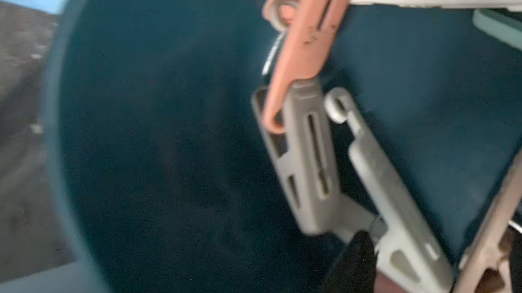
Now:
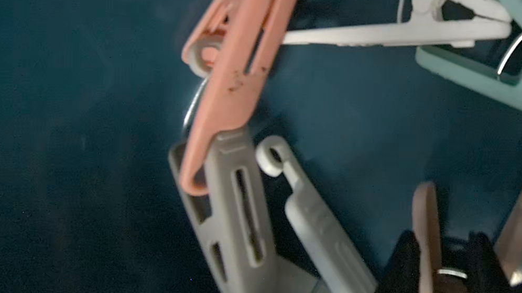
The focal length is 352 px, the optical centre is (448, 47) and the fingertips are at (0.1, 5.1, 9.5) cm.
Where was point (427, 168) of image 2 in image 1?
[480, 124]
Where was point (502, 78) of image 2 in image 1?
out of view
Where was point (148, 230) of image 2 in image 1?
[236, 158]
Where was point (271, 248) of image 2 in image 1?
[336, 184]
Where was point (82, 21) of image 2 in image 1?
out of view
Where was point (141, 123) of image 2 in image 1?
[230, 68]
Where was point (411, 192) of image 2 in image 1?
[464, 145]
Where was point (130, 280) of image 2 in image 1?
[222, 198]
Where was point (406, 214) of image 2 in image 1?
[459, 166]
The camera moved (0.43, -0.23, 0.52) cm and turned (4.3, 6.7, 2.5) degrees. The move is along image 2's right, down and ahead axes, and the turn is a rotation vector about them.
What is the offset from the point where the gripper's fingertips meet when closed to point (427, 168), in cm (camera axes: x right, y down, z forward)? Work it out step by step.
Same point in image 1: (480, 124)
Lens distortion: small, but non-square pixels can throw off triangulation
Depth by eye ≈ 11.4 cm
Right of the camera ≈ -0.7 cm
Down from the camera ≈ 3.7 cm
From the fingertips = (right, down, depth) − fingertips = (-0.7, 3.7, 11.4) − (0.1, 5.1, 9.5) = (-0.8, -1.4, 1.9) cm
Between the fingers? no
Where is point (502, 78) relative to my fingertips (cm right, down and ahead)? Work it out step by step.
Same point in image 1: out of view, so can't triangulate
Depth by eye ≈ 10.1 cm
Right of the camera = (x − centre x) × depth / focal length = (502 − 448) × 10.1 / 352 = 1.5 cm
Down from the camera = (y − centre y) × depth / focal length = (78 − 47) × 10.1 / 352 = 0.9 cm
From the fingertips = (right, down, depth) − fingertips = (1.5, 0.9, 10.1) − (0.1, 5.1, 9.5) = (1.4, -4.2, 0.6) cm
Between the fingers? no
